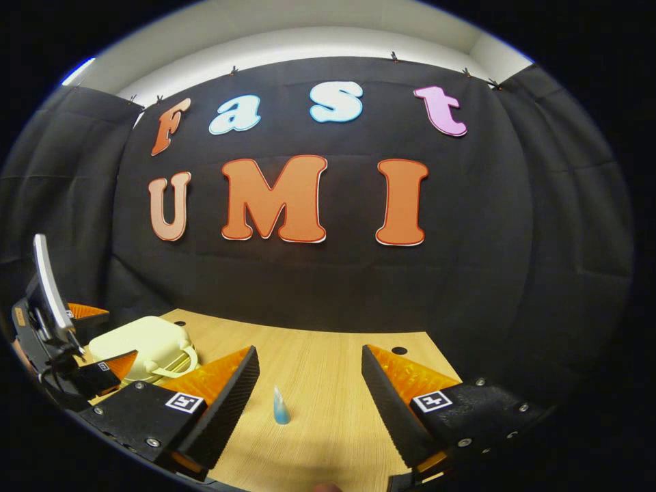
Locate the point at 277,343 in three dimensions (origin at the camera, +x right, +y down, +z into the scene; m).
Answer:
(-0.163, 0.367, 0.645)

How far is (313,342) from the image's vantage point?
67.0cm

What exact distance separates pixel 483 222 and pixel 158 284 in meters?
1.328

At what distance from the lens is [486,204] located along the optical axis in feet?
1.875

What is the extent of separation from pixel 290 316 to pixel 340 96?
909mm

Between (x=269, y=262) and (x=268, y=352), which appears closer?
(x=268, y=352)

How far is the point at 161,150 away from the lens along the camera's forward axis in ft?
2.302

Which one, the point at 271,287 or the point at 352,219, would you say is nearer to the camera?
the point at 352,219

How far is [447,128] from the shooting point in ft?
1.799

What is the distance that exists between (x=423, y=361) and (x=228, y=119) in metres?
1.176

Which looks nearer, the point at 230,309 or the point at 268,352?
the point at 268,352

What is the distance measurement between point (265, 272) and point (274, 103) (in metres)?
0.703

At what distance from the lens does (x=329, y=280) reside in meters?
0.688

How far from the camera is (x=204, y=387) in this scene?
7.6 centimetres

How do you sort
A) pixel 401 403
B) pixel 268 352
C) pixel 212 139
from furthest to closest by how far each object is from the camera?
pixel 212 139, pixel 268 352, pixel 401 403

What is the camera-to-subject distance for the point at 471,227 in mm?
596

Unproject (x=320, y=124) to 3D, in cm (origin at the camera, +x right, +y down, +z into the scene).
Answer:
(-1.4, -44.7, 60.9)

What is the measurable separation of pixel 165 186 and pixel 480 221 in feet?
3.931

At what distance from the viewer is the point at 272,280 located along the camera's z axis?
0.707 meters

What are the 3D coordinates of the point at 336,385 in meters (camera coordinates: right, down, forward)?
(0.031, 0.397, 0.445)

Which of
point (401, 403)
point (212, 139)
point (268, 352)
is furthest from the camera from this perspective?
point (212, 139)

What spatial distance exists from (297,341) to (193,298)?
482 mm

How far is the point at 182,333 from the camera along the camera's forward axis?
1.338ft
